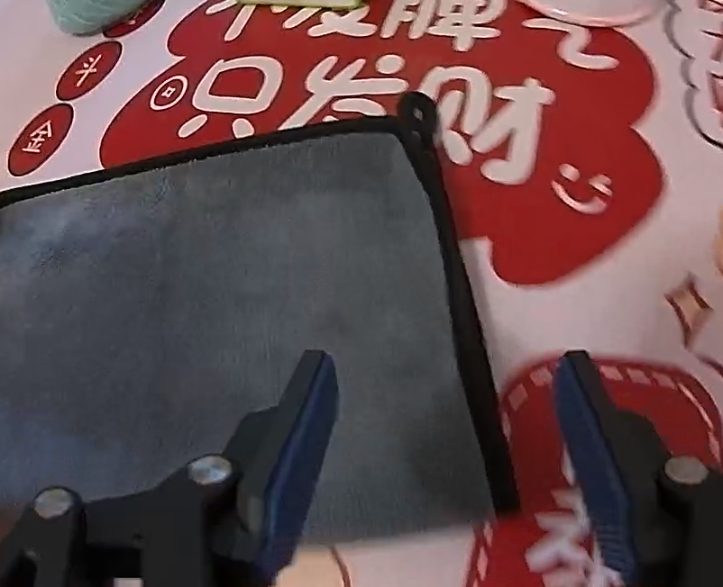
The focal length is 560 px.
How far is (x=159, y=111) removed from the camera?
320mm

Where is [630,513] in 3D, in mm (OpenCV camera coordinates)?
(38, 34, 70)

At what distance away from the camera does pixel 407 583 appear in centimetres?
18.4

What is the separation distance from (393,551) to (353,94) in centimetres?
23.3

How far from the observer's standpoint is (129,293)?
247 mm

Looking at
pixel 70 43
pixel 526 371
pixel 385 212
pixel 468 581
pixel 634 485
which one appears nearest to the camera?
pixel 634 485

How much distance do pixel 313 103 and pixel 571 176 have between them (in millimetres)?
148

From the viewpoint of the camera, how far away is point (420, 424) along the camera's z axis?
19.1 cm

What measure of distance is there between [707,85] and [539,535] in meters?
0.262

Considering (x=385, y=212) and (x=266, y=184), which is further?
(x=266, y=184)

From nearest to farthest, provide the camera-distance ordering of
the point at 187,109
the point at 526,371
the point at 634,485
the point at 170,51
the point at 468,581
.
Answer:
1. the point at 634,485
2. the point at 468,581
3. the point at 526,371
4. the point at 187,109
5. the point at 170,51

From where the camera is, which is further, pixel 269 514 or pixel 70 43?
pixel 70 43

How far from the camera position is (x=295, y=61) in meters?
0.318

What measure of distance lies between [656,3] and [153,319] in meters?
0.354

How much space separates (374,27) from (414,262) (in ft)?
0.600

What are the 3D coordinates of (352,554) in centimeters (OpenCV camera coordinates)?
(-0.6, 9.8, 19.2)

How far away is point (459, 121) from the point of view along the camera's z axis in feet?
0.899

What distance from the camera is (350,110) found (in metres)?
0.290

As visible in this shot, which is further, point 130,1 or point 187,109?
point 130,1

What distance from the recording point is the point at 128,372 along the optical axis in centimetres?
22.7

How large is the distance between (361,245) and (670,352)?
0.139m

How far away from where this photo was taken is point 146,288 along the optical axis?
24.8 centimetres

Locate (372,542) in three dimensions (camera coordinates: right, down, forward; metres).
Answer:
(0.001, 0.093, 0.192)
